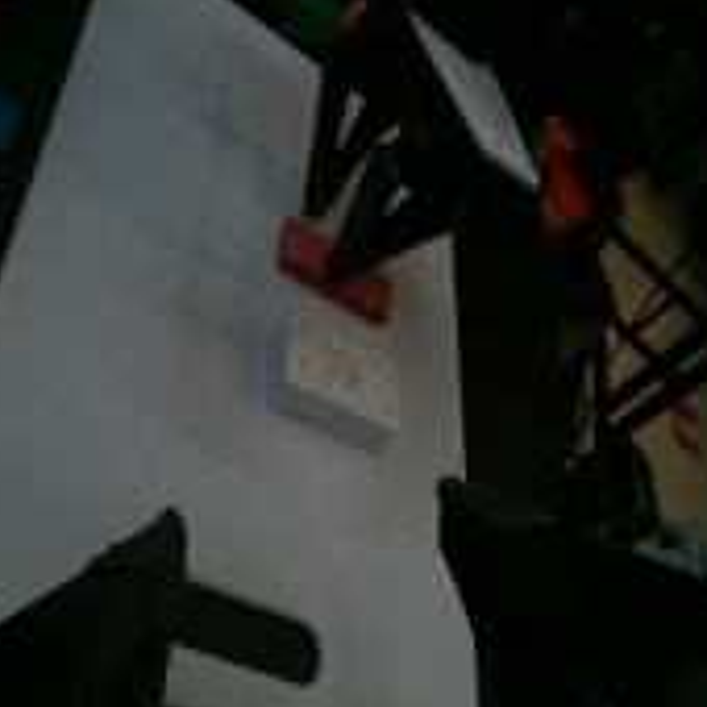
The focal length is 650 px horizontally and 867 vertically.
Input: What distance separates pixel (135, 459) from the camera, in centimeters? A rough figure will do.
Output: 28 centimeters.
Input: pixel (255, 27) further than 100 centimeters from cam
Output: No.
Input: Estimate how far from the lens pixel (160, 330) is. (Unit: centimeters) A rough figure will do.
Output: 31 centimeters.
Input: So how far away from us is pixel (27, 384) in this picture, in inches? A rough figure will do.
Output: 10 inches.
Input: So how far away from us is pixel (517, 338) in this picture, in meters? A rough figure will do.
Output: 0.49 meters.
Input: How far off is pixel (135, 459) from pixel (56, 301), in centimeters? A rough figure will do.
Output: 7 centimeters.
